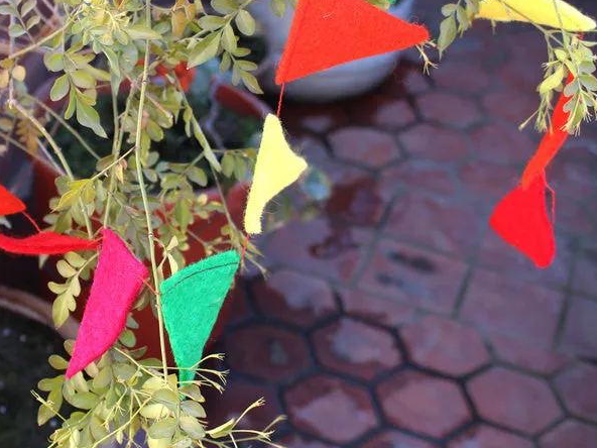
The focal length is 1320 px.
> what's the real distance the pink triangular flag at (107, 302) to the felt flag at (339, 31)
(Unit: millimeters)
Roughly 202 millimeters in a straight line.
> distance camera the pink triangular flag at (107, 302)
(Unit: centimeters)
The camera is 75.6 centimeters from the pink triangular flag at (107, 302).
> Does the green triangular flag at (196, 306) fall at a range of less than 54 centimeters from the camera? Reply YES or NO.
NO
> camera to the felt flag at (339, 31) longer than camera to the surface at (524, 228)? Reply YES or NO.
NO
